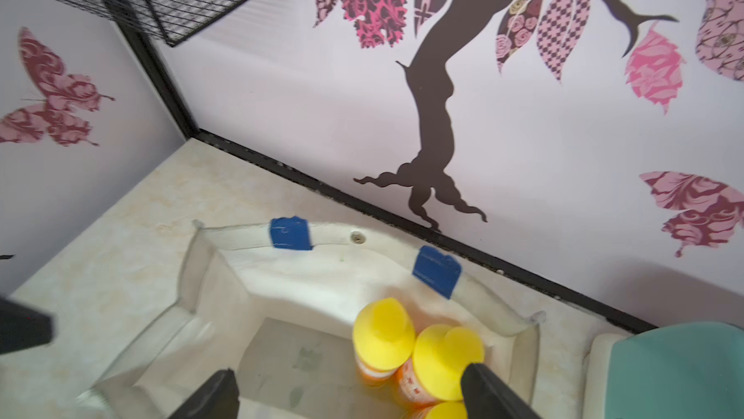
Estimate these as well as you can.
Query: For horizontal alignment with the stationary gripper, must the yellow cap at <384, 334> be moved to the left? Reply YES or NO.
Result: YES
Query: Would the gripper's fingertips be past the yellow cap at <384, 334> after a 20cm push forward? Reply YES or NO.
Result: YES
